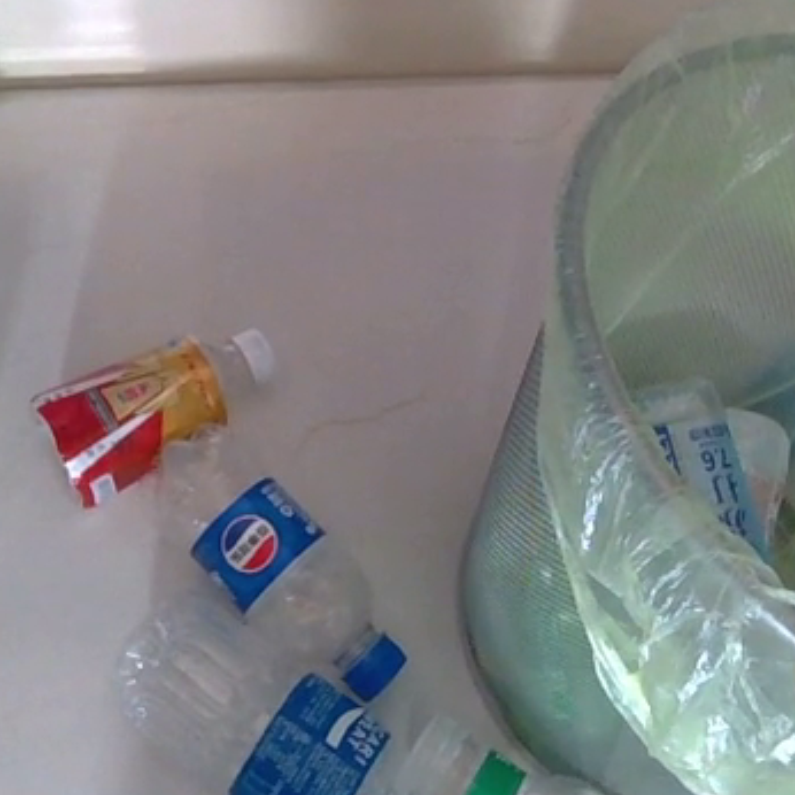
Determine whether the blue-labelled bottle at (297, 747) is positioned to the right of the gripper in the frame. (Y/N) -> N.
In the approach direction, what's the distance between the fingertips and the blue-labelled bottle at (297, 747)? Report lengths in centimetres. -> 19.3 centimetres.
To get my fingers lined up with the Pepsi-labelled bottle at (274, 564), which way and how far do I move sideways? Report lengths in centimetres. -> Left: 4.8 centimetres.
How much left-right adjustment before the fingers are lined up with the red-and-yellow-labelled bottle at (136, 410)? Report lengths in centimetres. -> Left: 12.3 centimetres.
Suppose you drive the end effector forward by 40 centimetres. Would you still come up short of the Pepsi-labelled bottle at (274, 564)? (Y/N) -> N.
Depth reading at the red-and-yellow-labelled bottle at (136, 410)? Report lengths in centimetres. -> 47.0 centimetres.
